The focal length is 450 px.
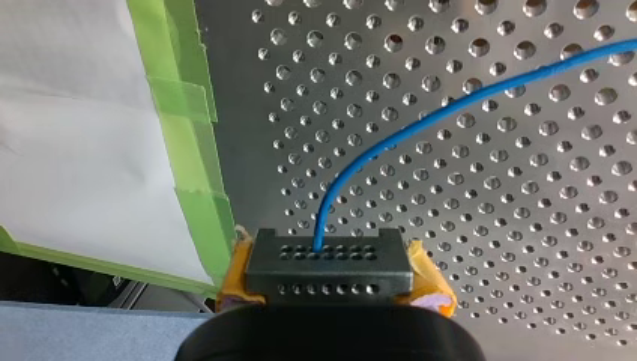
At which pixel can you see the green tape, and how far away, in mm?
[188, 113], 294 mm

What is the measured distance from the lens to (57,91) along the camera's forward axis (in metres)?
0.316

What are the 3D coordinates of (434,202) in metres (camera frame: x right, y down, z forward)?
(0.072, 0.006, 0.285)

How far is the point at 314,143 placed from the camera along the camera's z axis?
0.281 m

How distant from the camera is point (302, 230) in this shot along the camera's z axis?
1.115 ft

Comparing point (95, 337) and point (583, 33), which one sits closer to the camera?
point (583, 33)

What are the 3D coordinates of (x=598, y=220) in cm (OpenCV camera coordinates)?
(16.1, 1.6, 26.2)

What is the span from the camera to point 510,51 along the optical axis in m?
0.213

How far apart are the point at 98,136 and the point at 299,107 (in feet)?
0.547

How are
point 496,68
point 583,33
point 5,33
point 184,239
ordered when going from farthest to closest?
point 184,239 → point 5,33 → point 496,68 → point 583,33

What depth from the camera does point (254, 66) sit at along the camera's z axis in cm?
25.7

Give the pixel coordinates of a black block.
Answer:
(328, 259)

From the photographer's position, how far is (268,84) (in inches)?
10.44

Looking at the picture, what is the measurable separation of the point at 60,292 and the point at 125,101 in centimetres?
69.0

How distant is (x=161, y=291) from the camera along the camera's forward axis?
0.990 m

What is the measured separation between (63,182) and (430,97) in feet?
1.045

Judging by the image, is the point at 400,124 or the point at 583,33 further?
the point at 400,124

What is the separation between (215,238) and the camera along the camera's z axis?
0.378 meters

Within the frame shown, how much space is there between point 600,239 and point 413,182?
0.114 m
